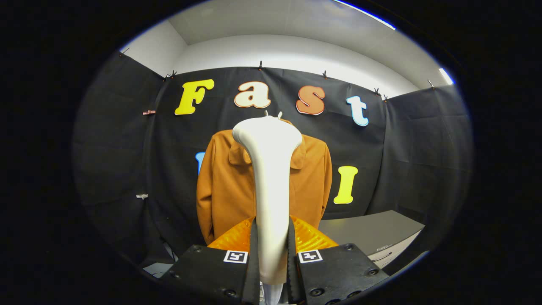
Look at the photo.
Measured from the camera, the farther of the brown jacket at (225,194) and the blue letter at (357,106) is the blue letter.
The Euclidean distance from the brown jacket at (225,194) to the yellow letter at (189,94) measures 0.871 metres.
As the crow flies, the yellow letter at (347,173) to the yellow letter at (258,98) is 0.823 metres.
